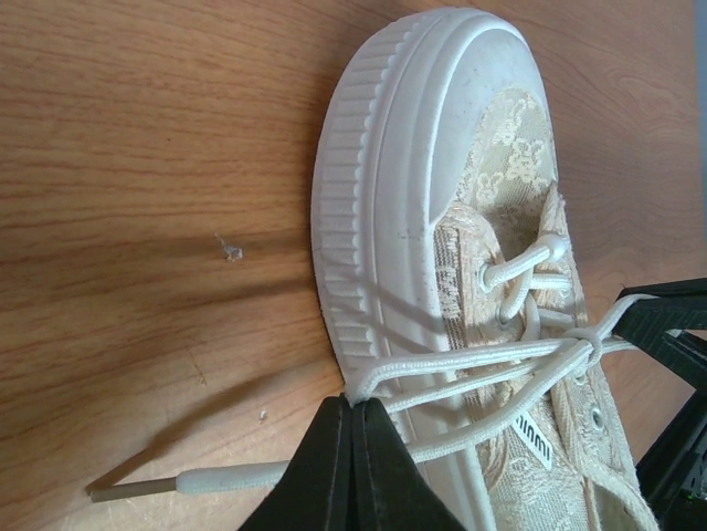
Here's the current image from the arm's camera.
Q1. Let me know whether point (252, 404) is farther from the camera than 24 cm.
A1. no

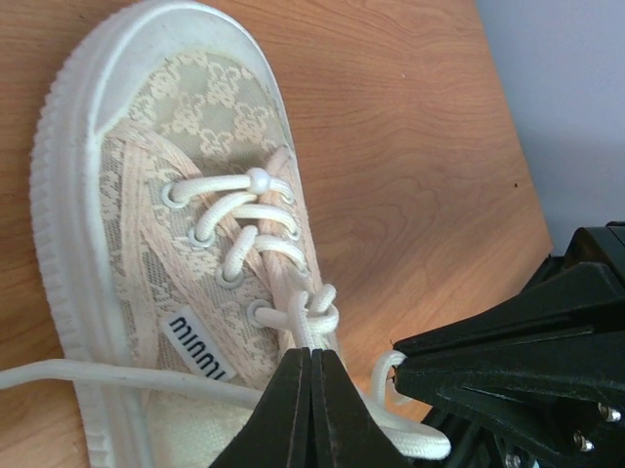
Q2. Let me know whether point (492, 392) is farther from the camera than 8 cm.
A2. yes

